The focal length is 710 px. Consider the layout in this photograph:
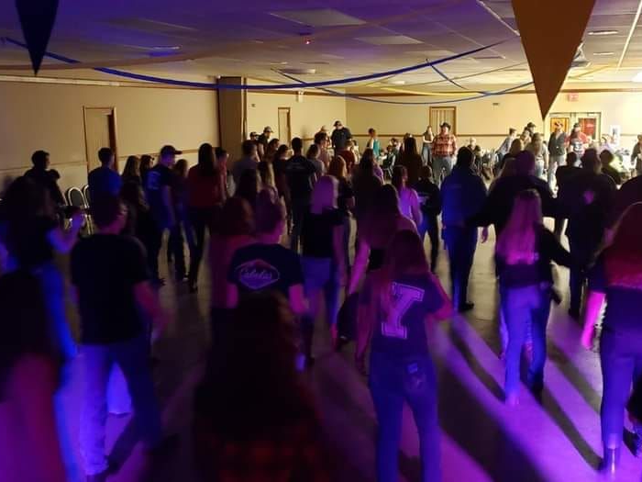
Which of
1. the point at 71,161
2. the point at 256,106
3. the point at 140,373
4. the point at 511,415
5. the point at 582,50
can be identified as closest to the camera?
the point at 140,373

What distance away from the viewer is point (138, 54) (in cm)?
1004

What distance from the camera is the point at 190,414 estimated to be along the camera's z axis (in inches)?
173

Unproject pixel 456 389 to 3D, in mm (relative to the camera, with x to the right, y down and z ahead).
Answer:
(897, 985, 4664)

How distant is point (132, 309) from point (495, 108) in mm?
21329

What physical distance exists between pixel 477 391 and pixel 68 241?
2743mm

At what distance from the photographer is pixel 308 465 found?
71.6 inches

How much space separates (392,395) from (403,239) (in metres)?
0.64

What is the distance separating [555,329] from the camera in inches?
234

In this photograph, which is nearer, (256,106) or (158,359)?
(158,359)

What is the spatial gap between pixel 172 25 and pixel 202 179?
1490 millimetres

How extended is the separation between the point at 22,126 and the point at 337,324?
7748 millimetres

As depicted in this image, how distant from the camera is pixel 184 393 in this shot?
477cm

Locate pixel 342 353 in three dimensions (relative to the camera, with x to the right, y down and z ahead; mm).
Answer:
(168, 862, 5478)

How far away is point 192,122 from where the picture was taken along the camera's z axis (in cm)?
1548

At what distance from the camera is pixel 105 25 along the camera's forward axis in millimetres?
6850

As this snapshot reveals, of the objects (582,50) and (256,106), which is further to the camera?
(256,106)

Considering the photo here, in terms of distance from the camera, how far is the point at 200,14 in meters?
6.14

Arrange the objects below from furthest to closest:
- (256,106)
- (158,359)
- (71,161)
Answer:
(256,106), (71,161), (158,359)

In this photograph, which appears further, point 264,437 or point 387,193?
point 387,193

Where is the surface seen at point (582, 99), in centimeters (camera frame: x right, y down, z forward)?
(831, -449, 2209)

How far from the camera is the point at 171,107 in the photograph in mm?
14703

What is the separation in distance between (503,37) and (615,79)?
13185mm
